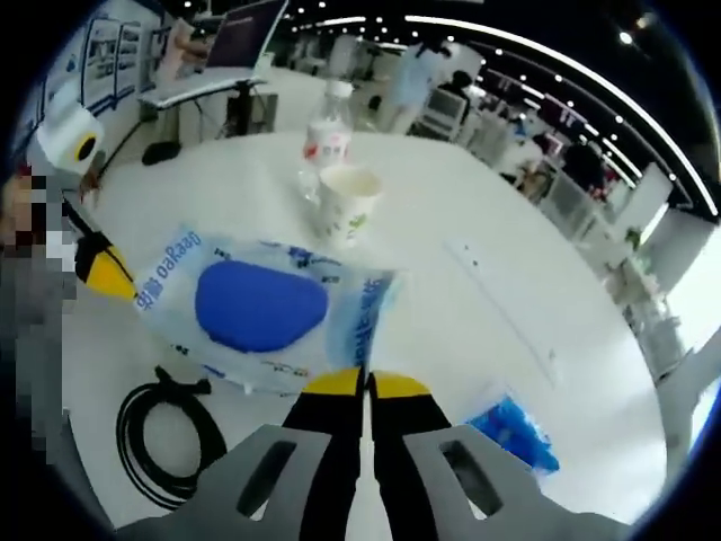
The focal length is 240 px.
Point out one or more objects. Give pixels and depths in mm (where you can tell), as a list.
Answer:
- coiled black cable (169, 434)
- water bottle (326, 140)
- blue tissue pack (513, 434): 150 mm
- paper cup (347, 203): 240 mm

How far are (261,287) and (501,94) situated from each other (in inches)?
134.76

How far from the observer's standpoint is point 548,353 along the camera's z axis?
259mm

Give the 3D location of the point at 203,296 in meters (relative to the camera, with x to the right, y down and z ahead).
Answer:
(-0.129, 0.025, 0.158)

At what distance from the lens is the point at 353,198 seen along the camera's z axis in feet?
0.775

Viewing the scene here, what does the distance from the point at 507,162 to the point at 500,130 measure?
34.5cm

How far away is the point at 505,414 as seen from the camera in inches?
6.05

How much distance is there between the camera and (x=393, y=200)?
400mm

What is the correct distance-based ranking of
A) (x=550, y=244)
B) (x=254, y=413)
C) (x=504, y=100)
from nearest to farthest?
(x=254, y=413)
(x=550, y=244)
(x=504, y=100)

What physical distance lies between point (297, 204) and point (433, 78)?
8.072 feet

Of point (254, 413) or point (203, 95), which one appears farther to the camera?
point (203, 95)

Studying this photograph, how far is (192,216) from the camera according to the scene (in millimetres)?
259

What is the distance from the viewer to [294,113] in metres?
1.543

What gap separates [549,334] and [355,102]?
16.221ft

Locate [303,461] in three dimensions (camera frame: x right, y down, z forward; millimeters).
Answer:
(-16, 49, 44)

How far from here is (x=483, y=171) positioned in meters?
0.722

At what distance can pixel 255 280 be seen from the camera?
17.5 cm

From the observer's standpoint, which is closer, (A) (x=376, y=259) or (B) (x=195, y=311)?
(B) (x=195, y=311)
